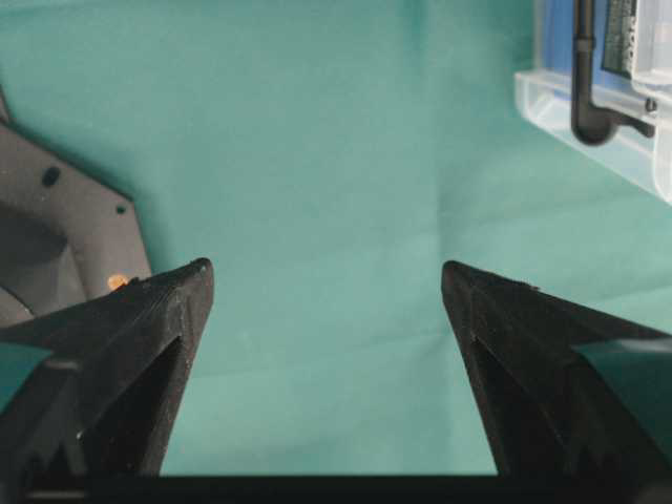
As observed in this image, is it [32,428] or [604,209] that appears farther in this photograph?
[604,209]

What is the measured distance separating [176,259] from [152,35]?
13.3 cm

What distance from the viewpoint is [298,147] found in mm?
396

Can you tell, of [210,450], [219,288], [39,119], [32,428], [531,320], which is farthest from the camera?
[210,450]

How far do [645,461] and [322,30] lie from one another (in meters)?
0.323

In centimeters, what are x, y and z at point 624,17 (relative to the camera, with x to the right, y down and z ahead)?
(13.6, -10.5, 30.2)

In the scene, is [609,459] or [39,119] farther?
[39,119]

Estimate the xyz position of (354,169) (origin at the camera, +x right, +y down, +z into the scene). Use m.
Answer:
(0.018, -0.047, 0.406)

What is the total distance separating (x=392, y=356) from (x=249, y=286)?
0.377 ft

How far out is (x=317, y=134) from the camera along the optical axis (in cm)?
39.4

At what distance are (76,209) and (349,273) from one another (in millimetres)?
171

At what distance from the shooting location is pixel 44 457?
0.087 metres

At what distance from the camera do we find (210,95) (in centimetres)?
37.5

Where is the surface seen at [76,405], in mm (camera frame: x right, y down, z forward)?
(-34, 22, 92)

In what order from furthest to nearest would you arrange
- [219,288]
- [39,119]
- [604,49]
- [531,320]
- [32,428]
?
[219,288], [39,119], [604,49], [531,320], [32,428]

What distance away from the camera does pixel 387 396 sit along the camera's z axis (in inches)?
18.87

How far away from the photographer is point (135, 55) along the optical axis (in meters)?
0.360

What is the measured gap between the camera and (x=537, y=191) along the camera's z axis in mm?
434

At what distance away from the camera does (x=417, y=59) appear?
0.387 meters

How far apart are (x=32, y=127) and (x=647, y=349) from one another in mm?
348

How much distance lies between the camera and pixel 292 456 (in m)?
0.487

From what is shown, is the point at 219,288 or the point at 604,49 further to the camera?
the point at 219,288

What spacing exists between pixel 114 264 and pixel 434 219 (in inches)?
7.83
